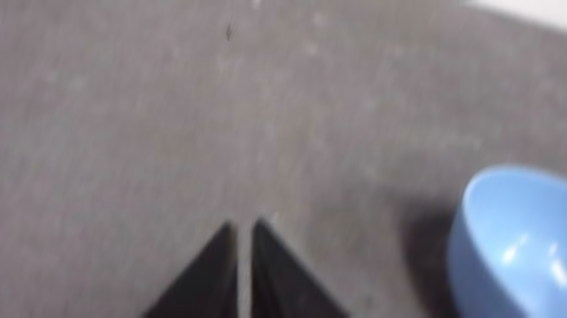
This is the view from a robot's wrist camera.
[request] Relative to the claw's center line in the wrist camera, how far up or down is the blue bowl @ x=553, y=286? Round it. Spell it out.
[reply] Down: fourteen centimetres.
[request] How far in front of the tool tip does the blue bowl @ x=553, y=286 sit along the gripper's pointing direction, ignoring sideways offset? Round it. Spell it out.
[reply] Sixteen centimetres.
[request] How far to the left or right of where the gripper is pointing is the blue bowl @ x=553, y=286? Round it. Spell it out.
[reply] Right: seventeen centimetres.
